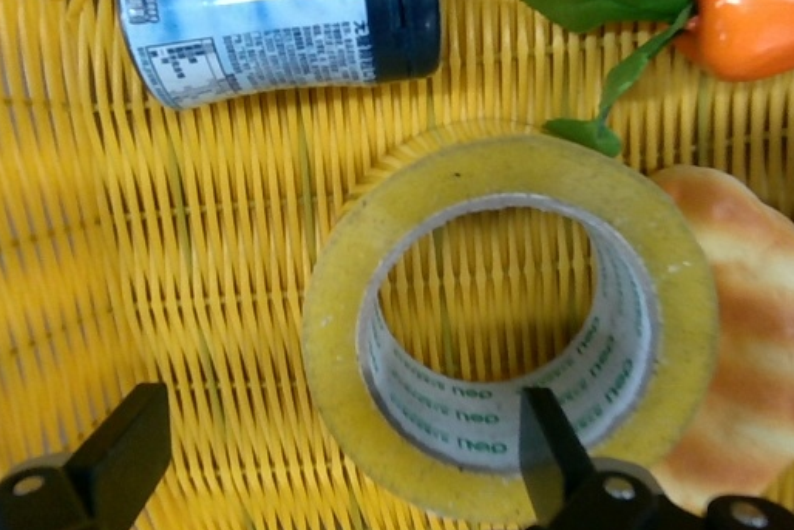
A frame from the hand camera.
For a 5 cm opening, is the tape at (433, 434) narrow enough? Nope
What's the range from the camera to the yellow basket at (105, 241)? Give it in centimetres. Around 20.9 cm.
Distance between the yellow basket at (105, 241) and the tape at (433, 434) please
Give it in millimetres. Approximately 129 mm.
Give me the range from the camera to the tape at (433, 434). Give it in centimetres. Close to 17.6 cm.
